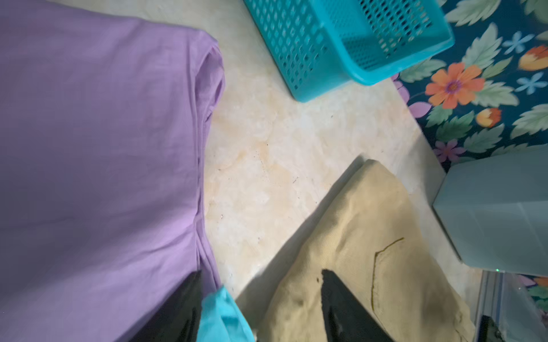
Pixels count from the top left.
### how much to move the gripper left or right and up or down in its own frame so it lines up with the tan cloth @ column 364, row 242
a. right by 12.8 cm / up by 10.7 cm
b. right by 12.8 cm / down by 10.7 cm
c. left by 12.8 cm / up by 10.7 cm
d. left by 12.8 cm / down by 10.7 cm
b

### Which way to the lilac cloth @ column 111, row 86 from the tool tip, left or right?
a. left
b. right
a

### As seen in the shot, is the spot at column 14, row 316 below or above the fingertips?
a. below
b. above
a

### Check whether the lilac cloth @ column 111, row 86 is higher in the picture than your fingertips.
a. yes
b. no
a

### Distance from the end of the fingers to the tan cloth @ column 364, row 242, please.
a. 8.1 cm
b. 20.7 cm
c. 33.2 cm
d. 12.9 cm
b

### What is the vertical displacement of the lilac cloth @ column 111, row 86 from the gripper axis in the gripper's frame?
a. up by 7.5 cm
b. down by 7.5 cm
a

